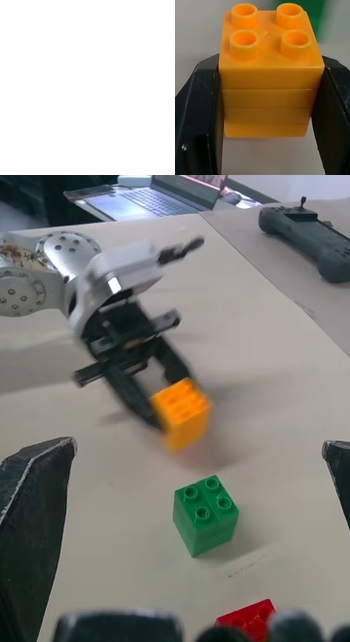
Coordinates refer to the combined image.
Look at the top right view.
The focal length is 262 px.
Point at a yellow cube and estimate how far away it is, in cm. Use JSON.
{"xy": [269, 69], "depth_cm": 7.7}
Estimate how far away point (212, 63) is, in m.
0.084
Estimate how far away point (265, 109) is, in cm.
8.9
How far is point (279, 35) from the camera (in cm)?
8.8
